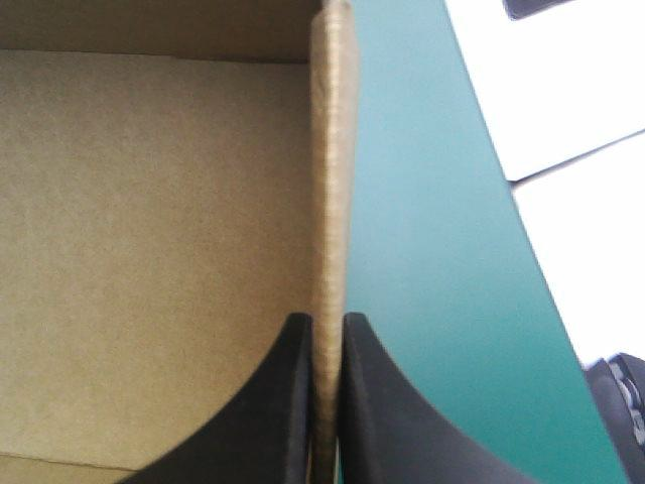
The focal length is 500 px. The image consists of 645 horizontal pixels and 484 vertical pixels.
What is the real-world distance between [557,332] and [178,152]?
23.5 centimetres

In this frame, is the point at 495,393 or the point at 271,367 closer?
the point at 271,367

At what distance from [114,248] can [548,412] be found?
255 millimetres

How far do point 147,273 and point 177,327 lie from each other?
0.088ft

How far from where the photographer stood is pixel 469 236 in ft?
0.947

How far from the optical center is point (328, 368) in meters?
0.094

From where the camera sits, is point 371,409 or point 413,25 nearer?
point 371,409

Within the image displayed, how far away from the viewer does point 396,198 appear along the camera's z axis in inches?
11.23

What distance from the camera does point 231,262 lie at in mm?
213

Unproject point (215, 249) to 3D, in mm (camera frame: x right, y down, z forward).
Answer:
(-45, 13, 213)

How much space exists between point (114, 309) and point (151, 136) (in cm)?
7.8

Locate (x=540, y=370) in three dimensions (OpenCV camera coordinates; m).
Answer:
(0.128, 0.088, 0.292)

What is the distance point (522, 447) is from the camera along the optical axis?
0.949ft

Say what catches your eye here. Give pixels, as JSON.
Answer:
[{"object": "upright wall", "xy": [332, 202]}]

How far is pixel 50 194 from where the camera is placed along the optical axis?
0.218 m

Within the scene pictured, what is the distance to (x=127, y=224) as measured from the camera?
0.216 meters

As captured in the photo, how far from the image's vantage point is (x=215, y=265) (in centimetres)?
21.4
